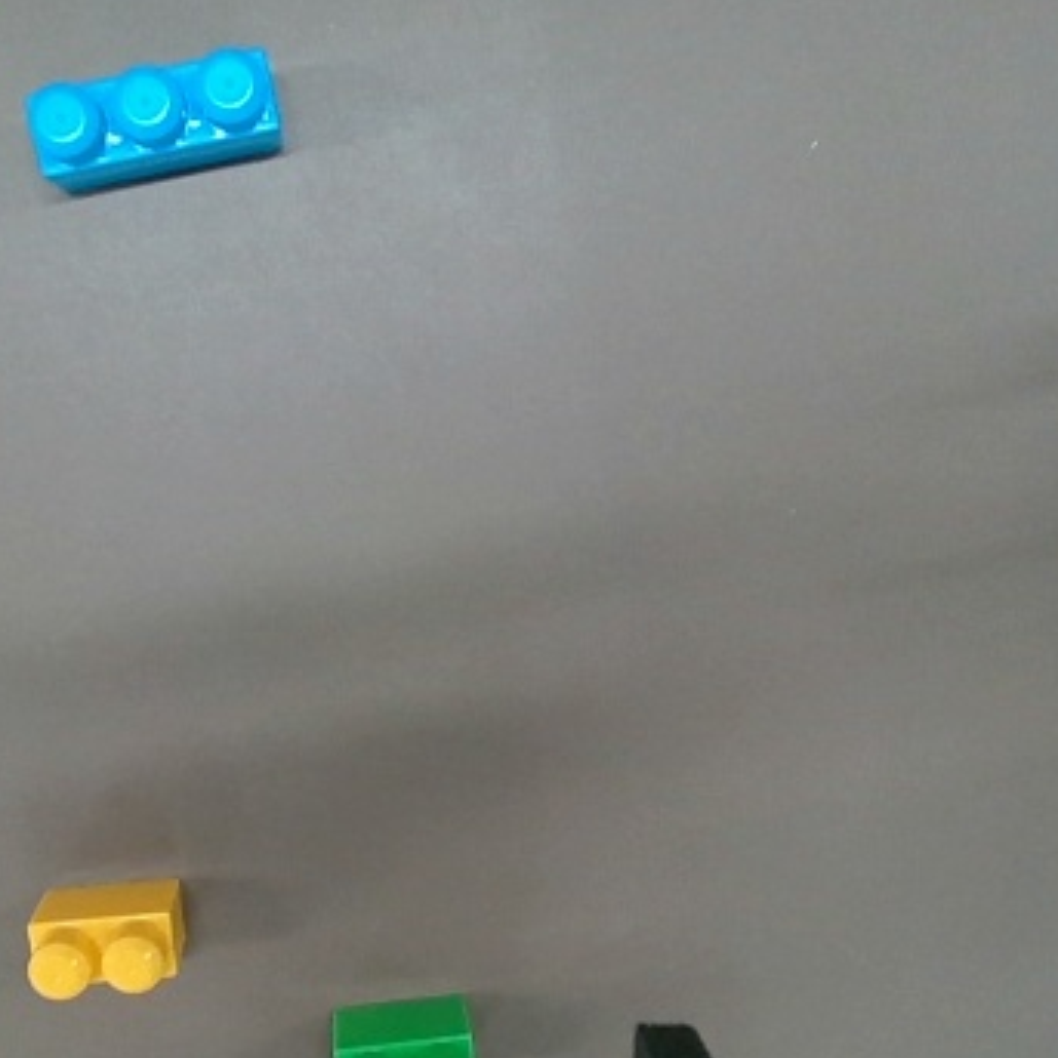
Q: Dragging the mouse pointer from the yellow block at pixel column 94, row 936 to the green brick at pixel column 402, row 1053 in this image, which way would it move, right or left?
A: right
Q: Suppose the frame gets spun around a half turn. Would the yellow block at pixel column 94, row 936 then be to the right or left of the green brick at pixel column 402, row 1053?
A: right
